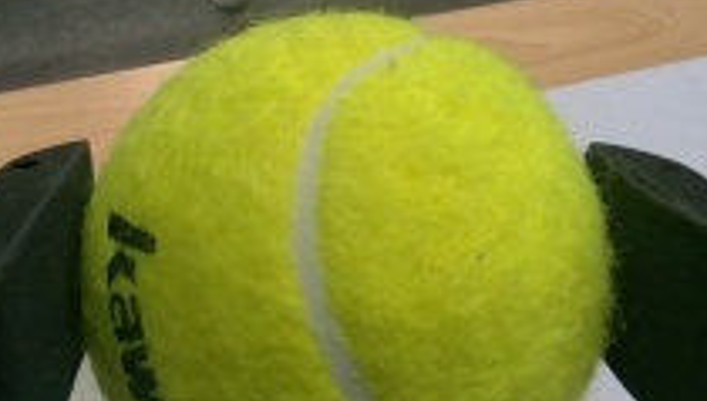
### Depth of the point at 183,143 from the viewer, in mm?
About 83 mm.

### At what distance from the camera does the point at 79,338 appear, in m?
About 0.095 m.

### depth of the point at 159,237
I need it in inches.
About 3.2 in.

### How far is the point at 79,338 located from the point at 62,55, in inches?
About 55.4 in.

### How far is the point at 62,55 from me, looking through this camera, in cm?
About 137.0 cm.

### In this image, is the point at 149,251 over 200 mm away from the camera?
No.

